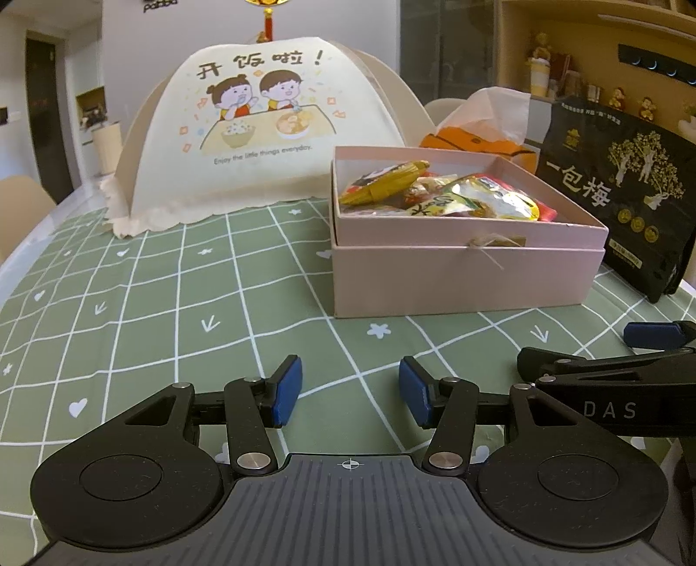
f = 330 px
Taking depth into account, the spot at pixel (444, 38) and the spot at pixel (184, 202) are 1.74 m apart.
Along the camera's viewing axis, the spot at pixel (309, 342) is 0.18 m out.
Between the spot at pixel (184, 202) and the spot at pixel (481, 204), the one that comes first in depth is the spot at pixel (481, 204).
